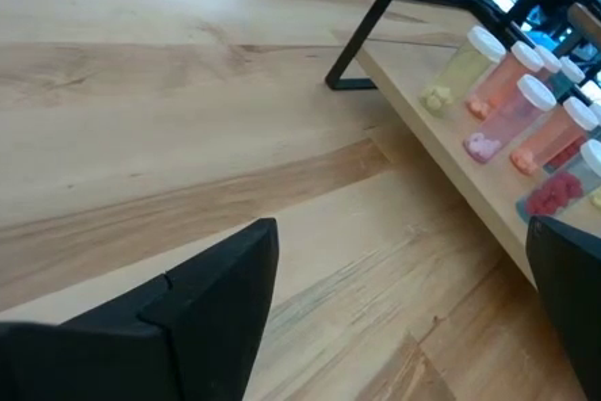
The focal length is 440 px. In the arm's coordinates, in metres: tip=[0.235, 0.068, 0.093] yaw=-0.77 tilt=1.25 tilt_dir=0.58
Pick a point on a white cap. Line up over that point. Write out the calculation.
White cap: at (597, 156)
Going straight down, the gripper lands at: (235, 380)
Gap right in the picture ≈ 0.148 m
Gap up in the picture ≈ 0.121 m
Picture right, in the arm's axes = (cos(yaw), sin(yaw)) = (cos(-0.77), sin(-0.77)) = (0.718, -0.696)
Picture up, in the arm's axes = (-sin(yaw), cos(yaw)) = (0.696, 0.718)
Move = gap right · picture right + gap up · picture up = 0.148 · (0.718, -0.696) + 0.121 · (0.696, 0.718) = (0.190, -0.016) m
New position = tip + move = (0.235, 0.068) + (0.190, -0.016) = (0.425, 0.052) m
Distance to move = √(0.190² + (-0.016)²) = 0.191 m
Lined up before moving (within 0.02 m)? 0.191 ≥ 0.02, so no
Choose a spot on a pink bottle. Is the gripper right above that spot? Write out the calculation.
Pink bottle: at (528, 102)
Going straight down, the gripper lands at: (235, 380)
Gap right in the picture ≈ 0.113 m
Gap up in the picture ≈ 0.157 m
Picture right, in the arm's axes = (cos(yaw), sin(yaw)) = (cos(-0.77), sin(-0.77)) = (0.718, -0.696)
Picture up, in the arm's axes = (-sin(yaw), cos(yaw)) = (0.696, 0.718)
Move = gap right · picture right + gap up · picture up = 0.113 · (0.718, -0.696) + 0.157 · (0.696, 0.718) = (0.190, 0.034) m
New position = tip + move = (0.235, 0.068) + (0.190, 0.034) = (0.425, 0.102) m
Distance to move = √(0.190² + 0.034²) = 0.193 m
Lined up (within 0.02 m)? 0.193 ≥ 0.02, so no
